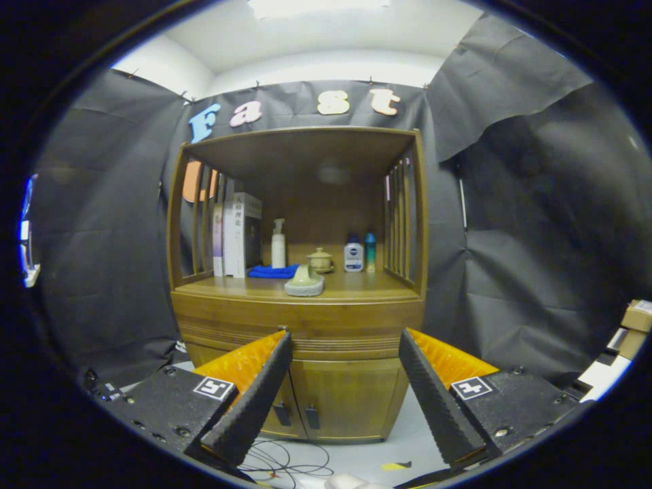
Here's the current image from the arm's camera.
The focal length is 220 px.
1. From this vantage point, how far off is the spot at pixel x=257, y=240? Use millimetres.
718 mm
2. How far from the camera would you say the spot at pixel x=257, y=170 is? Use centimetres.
64.0 cm
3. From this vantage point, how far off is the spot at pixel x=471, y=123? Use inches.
23.0 in
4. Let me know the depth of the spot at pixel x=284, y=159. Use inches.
22.2 in
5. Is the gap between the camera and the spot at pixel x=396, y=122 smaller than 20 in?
no
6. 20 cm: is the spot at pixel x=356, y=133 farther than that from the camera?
yes
